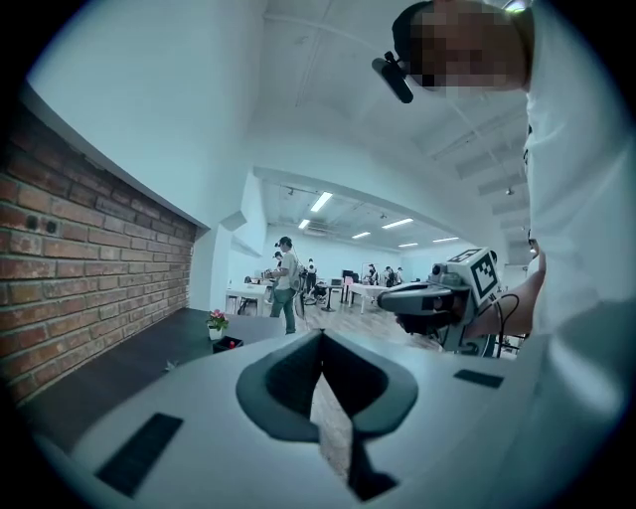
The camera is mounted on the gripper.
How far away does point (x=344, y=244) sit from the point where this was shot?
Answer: I'd say 493 centimetres.
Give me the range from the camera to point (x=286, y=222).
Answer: I'd say 463 centimetres.
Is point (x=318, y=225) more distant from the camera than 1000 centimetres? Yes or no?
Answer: No.
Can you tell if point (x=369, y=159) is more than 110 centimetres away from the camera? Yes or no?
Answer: Yes.
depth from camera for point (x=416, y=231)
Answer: That's 428 centimetres.
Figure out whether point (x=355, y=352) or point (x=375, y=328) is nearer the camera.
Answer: Point (x=355, y=352) is closer to the camera.
